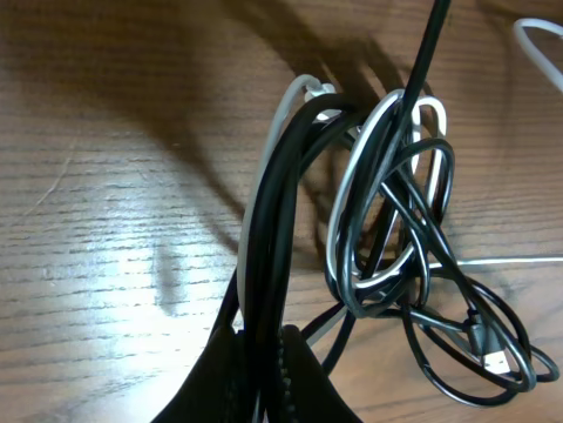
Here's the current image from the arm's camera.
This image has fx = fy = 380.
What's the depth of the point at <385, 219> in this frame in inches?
Somewhere near 6.8 inches.
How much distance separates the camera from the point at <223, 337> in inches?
Roughly 3.2 inches from the viewpoint.
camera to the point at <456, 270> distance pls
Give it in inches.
7.4 inches or so.
